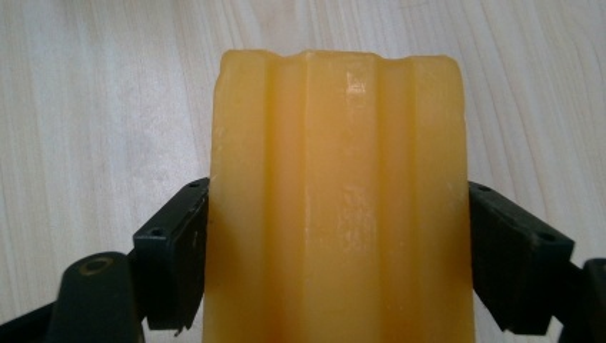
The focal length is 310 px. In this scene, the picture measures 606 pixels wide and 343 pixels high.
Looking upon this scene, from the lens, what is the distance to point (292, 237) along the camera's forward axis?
0.253 feet

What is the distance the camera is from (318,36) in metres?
0.18

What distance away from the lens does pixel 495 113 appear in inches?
6.92

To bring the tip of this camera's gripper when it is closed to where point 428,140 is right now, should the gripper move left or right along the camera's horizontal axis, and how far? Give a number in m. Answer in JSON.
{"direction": "right", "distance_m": 0.024}

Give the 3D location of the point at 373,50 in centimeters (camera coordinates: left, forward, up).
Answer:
(-4.1, 17.8, 6.9)

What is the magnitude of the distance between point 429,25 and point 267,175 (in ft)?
0.51

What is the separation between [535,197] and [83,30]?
27.2cm

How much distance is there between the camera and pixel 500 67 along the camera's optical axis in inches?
7.04

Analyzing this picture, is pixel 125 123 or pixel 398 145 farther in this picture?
pixel 125 123

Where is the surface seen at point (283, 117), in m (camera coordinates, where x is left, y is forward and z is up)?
(0.005, 0.082, 0.014)

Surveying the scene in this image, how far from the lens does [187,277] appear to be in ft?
0.23

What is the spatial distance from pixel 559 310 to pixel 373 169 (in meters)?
0.05

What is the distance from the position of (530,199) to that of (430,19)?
0.384ft

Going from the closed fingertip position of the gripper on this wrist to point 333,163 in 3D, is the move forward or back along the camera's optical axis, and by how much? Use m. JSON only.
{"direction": "back", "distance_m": 0.035}

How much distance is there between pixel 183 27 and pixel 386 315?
0.18m

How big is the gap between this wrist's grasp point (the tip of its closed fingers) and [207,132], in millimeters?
90

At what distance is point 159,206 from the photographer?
0.547ft

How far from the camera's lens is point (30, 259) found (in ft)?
0.53

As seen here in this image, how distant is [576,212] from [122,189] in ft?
0.82

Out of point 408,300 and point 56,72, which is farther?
point 56,72

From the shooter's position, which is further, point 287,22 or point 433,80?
point 287,22

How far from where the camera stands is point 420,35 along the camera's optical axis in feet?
0.59

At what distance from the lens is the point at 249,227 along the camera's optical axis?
79 mm

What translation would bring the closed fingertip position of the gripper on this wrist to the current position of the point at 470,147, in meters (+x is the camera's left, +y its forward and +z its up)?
(-0.086, 0.061, 0.020)

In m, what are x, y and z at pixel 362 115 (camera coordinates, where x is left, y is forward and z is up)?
(-0.015, 0.080, 0.014)
